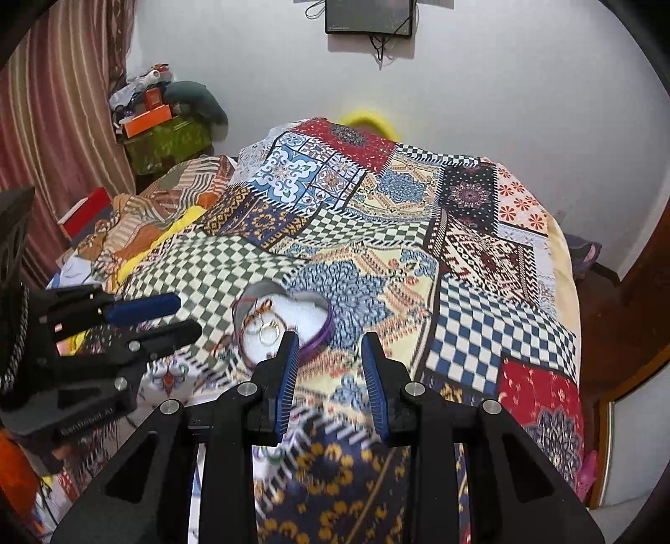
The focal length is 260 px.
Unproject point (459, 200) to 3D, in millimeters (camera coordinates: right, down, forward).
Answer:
(302, -174, 514)

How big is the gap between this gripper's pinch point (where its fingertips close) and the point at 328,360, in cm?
10.9

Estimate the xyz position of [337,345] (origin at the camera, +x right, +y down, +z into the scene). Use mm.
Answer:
(10, 66, 243)

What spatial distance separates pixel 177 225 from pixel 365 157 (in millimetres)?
463

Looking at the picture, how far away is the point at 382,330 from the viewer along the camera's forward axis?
23.5cm

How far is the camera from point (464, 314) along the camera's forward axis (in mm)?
237

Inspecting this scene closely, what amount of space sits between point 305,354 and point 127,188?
1.818 metres

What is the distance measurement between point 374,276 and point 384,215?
20.4 centimetres

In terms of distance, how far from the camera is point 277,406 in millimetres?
72

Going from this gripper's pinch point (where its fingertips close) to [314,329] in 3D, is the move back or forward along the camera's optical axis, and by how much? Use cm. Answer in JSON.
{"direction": "forward", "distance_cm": 10.1}

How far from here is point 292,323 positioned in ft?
0.802

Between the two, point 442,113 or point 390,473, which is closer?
point 390,473

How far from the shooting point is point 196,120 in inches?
48.73

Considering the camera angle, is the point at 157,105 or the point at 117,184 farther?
the point at 117,184

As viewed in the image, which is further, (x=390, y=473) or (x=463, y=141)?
(x=463, y=141)

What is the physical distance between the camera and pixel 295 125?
581mm

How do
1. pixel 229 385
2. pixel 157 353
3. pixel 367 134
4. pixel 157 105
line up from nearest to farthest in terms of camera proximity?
pixel 157 353
pixel 229 385
pixel 367 134
pixel 157 105

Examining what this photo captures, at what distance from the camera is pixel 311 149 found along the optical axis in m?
0.511

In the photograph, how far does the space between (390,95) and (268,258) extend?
1129 millimetres

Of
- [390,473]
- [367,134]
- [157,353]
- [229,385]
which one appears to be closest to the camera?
[157,353]

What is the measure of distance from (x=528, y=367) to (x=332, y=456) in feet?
0.718

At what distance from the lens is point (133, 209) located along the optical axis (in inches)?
28.15

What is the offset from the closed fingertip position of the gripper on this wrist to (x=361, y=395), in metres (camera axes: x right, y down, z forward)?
(0.026, 0.056, 0.057)

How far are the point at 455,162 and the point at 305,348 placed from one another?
61.9 cm

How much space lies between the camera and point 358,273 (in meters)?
0.310

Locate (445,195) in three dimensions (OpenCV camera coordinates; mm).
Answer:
(275, -188, 533)

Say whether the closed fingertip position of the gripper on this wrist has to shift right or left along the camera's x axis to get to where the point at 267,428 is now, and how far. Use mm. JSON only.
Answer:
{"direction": "left", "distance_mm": 18}
